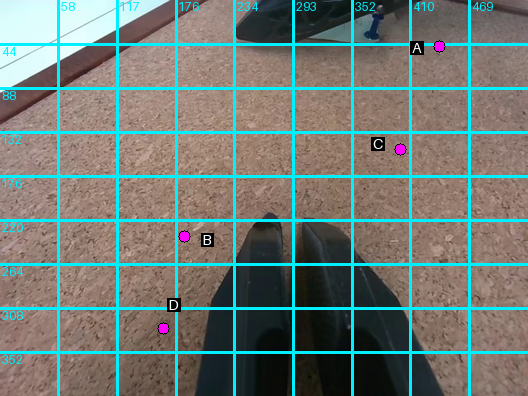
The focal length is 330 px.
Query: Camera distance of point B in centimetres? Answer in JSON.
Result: {"value_cm": 10.6}
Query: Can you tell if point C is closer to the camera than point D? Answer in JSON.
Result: {"value": false}
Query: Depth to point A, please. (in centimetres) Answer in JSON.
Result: {"value_cm": 17.8}
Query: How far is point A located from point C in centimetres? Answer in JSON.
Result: {"value_cm": 9.2}
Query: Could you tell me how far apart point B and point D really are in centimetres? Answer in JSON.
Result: {"value_cm": 2.9}
